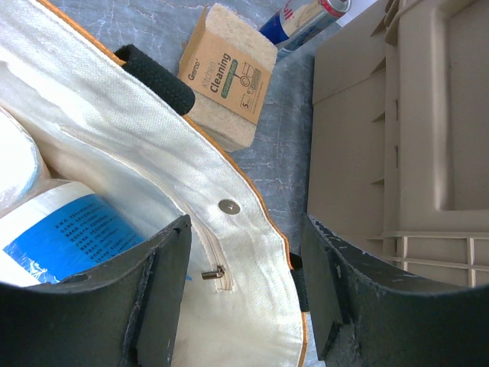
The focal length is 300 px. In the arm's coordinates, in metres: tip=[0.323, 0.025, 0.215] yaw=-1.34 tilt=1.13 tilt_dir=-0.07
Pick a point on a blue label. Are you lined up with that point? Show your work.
Blue label: at (85, 232)
Where the gripper would land if lowered vertically: (146, 231)
Error right in the image ≈ -0.065 m
Error up in the image ≈ -0.003 m
Image right, in the arm's axes = (cos(yaw), sin(yaw)) = (cos(-1.34), sin(-1.34)) = (0.229, -0.973)
Image up, in the arm's axes = (-sin(yaw), cos(yaw)) = (0.973, 0.229)
Move = error right × image right + error up × image up = -0.065 × (0.229, -0.973) + (-0.003) × (0.973, 0.229) = (-0.018, 0.063) m
New position = tip + move = (0.323, 0.025) + (-0.018, 0.063) = (0.305, 0.088) m
Distance to move = √((-0.018)² + 0.063²) = 0.066 m
Lined up (within 0.02 m)? 0.066 ≥ 0.02, so no
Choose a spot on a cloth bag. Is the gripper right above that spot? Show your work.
Cloth bag: at (102, 130)
Where the gripper would land if lowered vertically: (146, 231)
Error right in the image ≈ -0.065 m
Error up in the image ≈ 0.044 m
Image right, in the arm's axes = (cos(yaw), sin(yaw)) = (cos(-1.34), sin(-1.34)) = (0.229, -0.973)
Image up, in the arm's axes = (-sin(yaw), cos(yaw)) = (0.973, 0.229)
Move = error right × image right + error up × image up = -0.065 × (0.229, -0.973) + 0.044 × (0.973, 0.229) = (0.028, 0.073) m
New position = tip + move = (0.323, 0.025) + (0.028, 0.073) = (0.351, 0.098) m
Distance to move = √(0.028² + 0.073²) = 0.078 m
Lined up (within 0.02 m)? 0.078 ≥ 0.02, so no
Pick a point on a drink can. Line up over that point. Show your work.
Drink can: at (301, 19)
Where the gripper would land if lowered vertically: (146, 231)
Error right in the image ≈ 0.145 m
Error up in the image ≈ 0.251 m
Image right, in the arm's axes = (cos(yaw), sin(yaw)) = (cos(-1.34), sin(-1.34)) = (0.229, -0.973)
Image up, in the arm's axes = (-sin(yaw), cos(yaw)) = (0.973, 0.229)
Move = error right × image right + error up × image up = 0.145 × (0.229, -0.973) + 0.251 × (0.973, 0.229) = (0.277, -0.084) m
New position = tip + move = (0.323, 0.025) + (0.277, -0.084) = (0.600, -0.059) m
Distance to move = √(0.277² + (-0.084)²) = 0.289 m
Lined up to begin with (within 0.02 m)? 0.289 ≥ 0.02, so no
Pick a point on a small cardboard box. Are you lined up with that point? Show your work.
Small cardboard box: at (219, 72)
Where the gripper would land if lowered vertically: (146, 231)
Error right in the image ≈ 0.056 m
Error up in the image ≈ 0.175 m
Image right, in the arm's axes = (cos(yaw), sin(yaw)) = (cos(-1.34), sin(-1.34)) = (0.229, -0.973)
Image up, in the arm's axes = (-sin(yaw), cos(yaw)) = (0.973, 0.229)
Move = error right × image right + error up × image up = 0.056 × (0.229, -0.973) + 0.175 × (0.973, 0.229) = (0.183, -0.014) m
New position = tip + move = (0.323, 0.025) + (0.183, -0.014) = (0.506, 0.011) m
Distance to move = √(0.183² + (-0.014)²) = 0.184 m
Lined up (within 0.02 m)? 0.184 ≥ 0.02, so no
